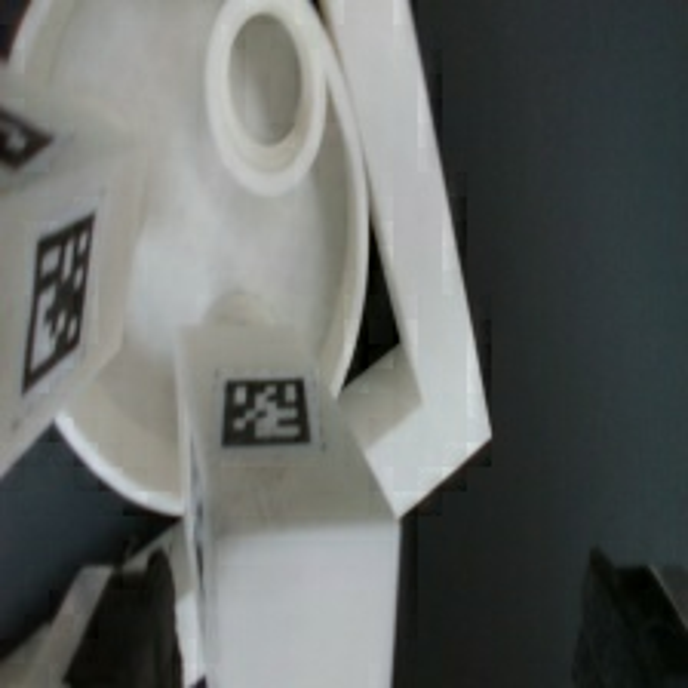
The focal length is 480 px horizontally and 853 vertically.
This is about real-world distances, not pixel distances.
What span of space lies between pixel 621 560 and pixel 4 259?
24.8 cm

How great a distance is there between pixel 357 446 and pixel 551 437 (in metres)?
0.129

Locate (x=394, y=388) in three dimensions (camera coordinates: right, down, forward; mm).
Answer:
(16, 10, 172)

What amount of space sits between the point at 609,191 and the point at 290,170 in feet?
0.413

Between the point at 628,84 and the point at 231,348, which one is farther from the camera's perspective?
the point at 628,84

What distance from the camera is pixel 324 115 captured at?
137 mm

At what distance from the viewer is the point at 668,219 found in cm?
19.4

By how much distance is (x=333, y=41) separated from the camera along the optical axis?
135 mm

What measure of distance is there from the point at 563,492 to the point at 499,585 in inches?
1.45

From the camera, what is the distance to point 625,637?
7.1 cm

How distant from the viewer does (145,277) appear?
0.523 ft

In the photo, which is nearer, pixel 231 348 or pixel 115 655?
pixel 115 655

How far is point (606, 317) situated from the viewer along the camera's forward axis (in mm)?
199

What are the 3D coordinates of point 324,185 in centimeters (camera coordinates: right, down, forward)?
(-0.8, -2.8, 15.9)

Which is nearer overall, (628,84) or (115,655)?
(115,655)

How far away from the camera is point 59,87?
0.468 ft

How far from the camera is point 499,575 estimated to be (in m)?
0.221

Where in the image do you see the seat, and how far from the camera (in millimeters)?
(185,308), 163 millimeters
